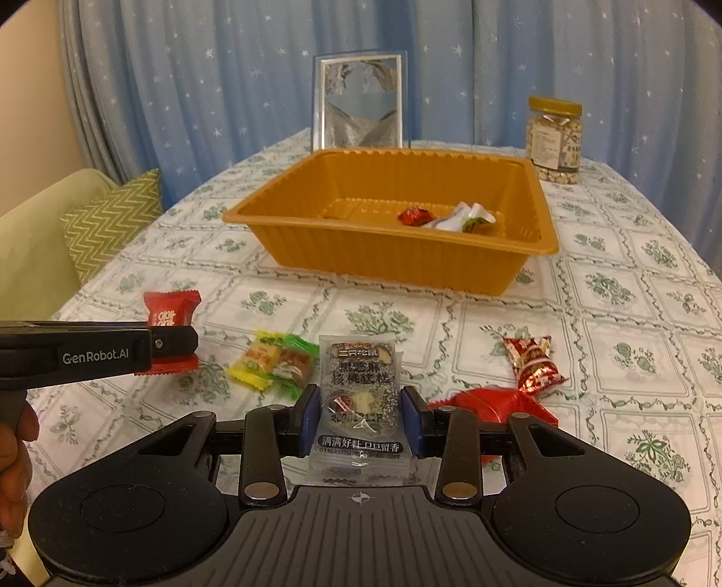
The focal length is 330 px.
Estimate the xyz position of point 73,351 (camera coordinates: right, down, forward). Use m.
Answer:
(-0.108, 0.015, 0.092)

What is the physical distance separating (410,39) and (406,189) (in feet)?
1.801

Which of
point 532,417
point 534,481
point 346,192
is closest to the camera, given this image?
point 534,481

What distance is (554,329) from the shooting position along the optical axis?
22.2 centimetres

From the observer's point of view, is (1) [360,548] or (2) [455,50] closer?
(1) [360,548]

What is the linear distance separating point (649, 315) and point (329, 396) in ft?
0.919

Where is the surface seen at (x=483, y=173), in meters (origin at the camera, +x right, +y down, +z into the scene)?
(0.143, -0.161, 0.349)

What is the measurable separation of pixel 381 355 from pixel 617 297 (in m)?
0.241

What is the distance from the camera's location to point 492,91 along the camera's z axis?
0.605 m

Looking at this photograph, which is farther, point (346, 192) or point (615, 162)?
point (615, 162)

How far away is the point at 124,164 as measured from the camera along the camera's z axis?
3.308ft

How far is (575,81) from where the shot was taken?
51.0 cm

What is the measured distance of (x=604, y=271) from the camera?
10.58 inches

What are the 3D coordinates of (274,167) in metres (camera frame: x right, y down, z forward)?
(-0.166, -0.280, 0.599)

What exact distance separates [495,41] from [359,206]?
1.821 feet

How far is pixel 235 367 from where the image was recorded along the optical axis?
216mm

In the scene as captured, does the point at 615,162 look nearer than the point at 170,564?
No

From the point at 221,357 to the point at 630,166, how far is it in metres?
0.992

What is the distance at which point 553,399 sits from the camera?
0.178 m

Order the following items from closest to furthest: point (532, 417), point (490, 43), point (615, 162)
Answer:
point (532, 417), point (490, 43), point (615, 162)

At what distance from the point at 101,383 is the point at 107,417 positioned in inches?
1.72

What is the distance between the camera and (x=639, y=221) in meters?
0.334

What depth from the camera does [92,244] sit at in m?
0.782
